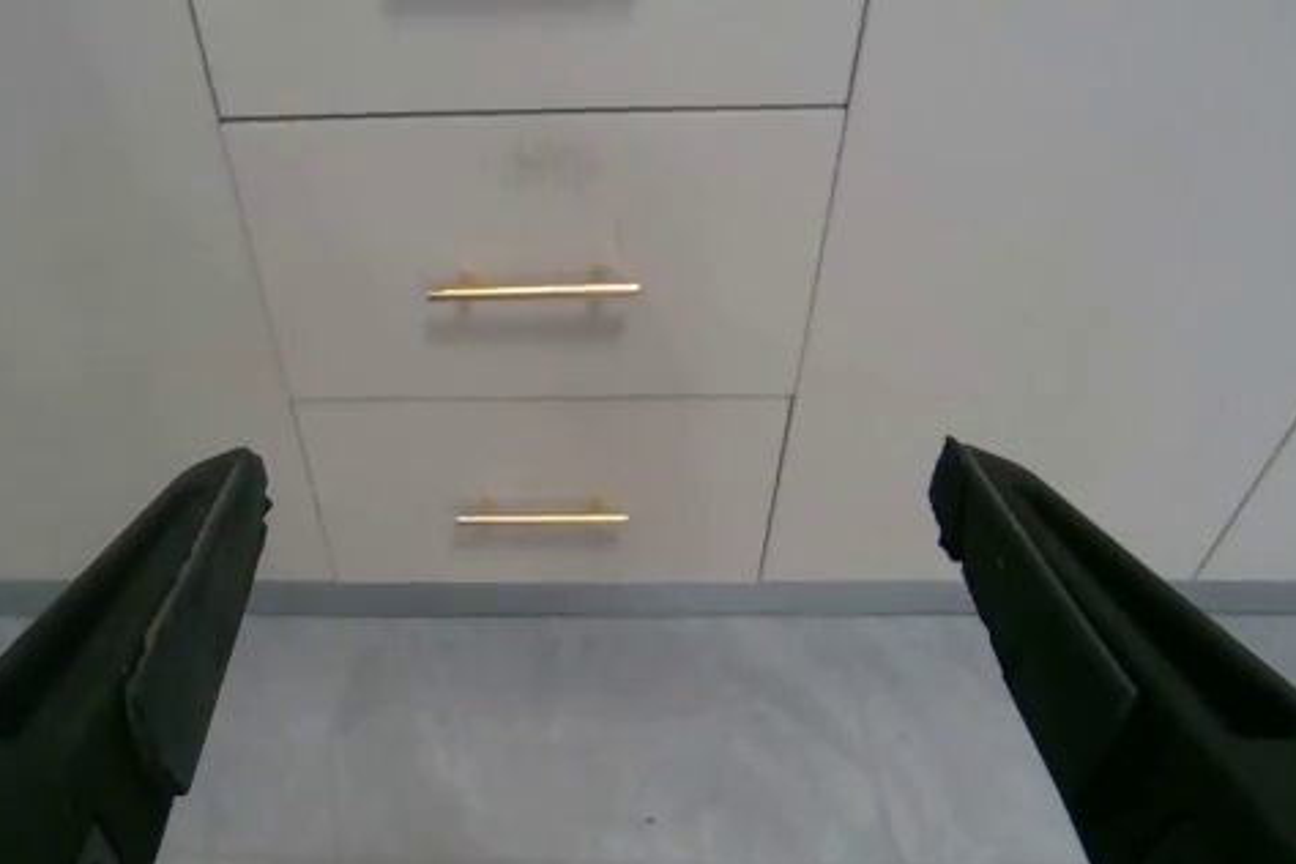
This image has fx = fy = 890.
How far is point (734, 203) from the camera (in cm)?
62.8
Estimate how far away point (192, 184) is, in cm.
62.0
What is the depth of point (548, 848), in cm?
74.5
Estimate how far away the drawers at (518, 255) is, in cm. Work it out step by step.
True size ~ 40.8 cm
Edge pixels: (261, 255), (813, 255)
Size in the image = 813 - 261 = 552 px
Distance = focal length * true size / size in the image = 890 * 40.8 / 552 = 65.8 cm
